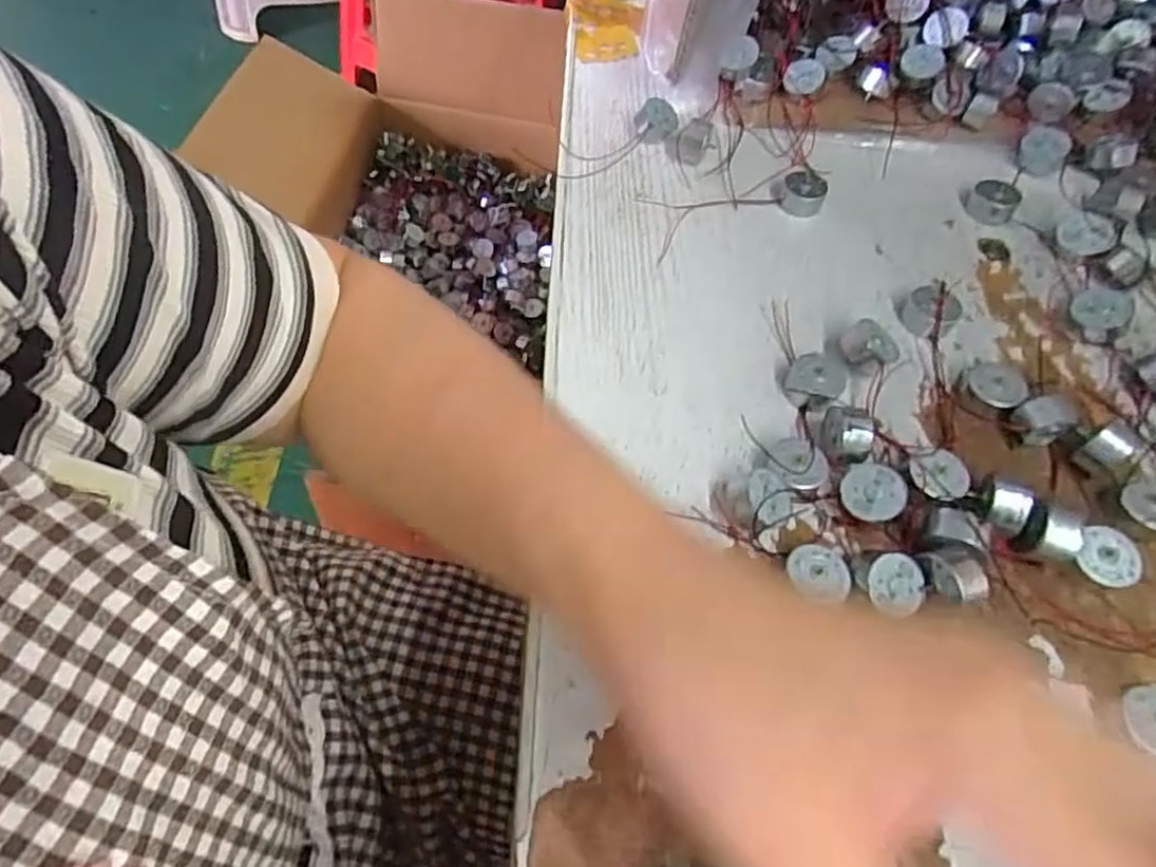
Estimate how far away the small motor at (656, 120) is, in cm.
43.4
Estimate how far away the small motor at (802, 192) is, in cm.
39.8
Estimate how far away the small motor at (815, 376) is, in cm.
32.8
